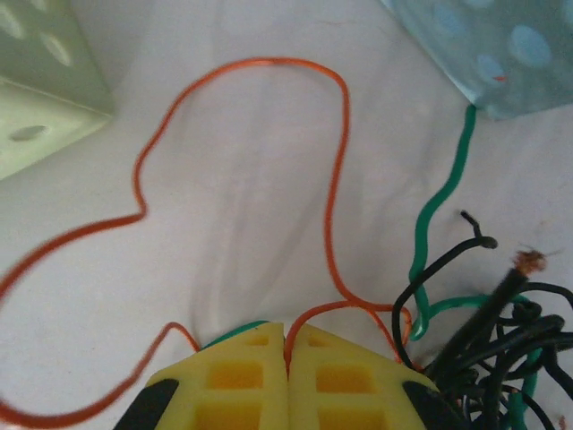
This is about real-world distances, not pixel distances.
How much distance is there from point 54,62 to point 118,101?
0.026 metres

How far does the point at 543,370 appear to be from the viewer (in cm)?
10.6

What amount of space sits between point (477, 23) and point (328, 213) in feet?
0.193

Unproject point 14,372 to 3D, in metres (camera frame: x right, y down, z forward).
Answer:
(-0.093, 0.054, 0.121)

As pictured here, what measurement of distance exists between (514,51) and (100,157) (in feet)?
0.368

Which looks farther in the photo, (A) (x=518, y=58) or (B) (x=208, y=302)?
(B) (x=208, y=302)

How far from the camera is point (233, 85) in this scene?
10.6 cm

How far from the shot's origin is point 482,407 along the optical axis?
0.320 feet

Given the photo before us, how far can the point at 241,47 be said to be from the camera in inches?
4.11

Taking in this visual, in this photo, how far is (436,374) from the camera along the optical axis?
0.097 m

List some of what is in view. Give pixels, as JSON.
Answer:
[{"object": "orange wire", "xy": [337, 163]}]

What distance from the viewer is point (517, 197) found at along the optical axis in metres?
0.102

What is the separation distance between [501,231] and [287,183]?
0.065m

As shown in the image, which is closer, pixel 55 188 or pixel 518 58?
pixel 518 58

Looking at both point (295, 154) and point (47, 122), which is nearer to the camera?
point (47, 122)

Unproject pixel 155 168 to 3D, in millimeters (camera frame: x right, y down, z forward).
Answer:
(-40, -14, 110)

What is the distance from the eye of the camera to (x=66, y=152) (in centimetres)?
11.2

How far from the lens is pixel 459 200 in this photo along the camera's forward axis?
0.339ft
